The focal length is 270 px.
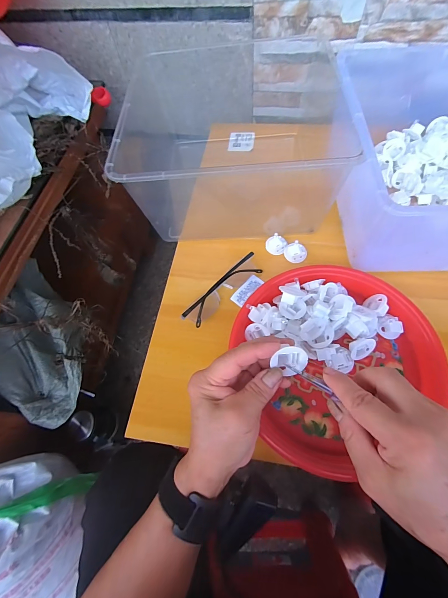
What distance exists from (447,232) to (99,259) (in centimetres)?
62.1

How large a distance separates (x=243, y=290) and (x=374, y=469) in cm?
25.1

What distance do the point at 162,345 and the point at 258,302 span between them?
14.0 cm

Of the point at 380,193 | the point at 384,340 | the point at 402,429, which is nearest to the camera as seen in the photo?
the point at 402,429

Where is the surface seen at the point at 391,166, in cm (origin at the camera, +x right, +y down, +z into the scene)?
(27.0, -21.4, 43.1)

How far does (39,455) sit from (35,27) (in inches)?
32.57

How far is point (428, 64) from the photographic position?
44.4cm

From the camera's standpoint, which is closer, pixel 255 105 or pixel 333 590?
pixel 333 590

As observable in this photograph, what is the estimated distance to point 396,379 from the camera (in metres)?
0.197

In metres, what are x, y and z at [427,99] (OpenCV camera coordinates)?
(0.380, -0.372, 0.494)

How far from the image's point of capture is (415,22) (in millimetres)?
417

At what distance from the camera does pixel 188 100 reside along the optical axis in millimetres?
592

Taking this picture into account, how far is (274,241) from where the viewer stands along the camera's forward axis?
0.403m

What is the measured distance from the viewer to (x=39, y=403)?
52.7 cm

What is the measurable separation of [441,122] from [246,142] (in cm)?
32.0

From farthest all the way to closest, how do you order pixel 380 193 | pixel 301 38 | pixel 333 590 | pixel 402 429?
pixel 301 38
pixel 333 590
pixel 380 193
pixel 402 429

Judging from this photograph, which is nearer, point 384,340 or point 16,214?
point 384,340

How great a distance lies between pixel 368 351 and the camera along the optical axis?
1.078ft

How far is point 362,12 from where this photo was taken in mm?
421

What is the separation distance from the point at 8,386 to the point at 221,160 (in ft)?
1.878

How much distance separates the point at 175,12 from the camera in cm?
47.4

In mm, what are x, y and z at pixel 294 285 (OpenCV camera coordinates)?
(91, -18, 351)

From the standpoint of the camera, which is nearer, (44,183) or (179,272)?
(179,272)
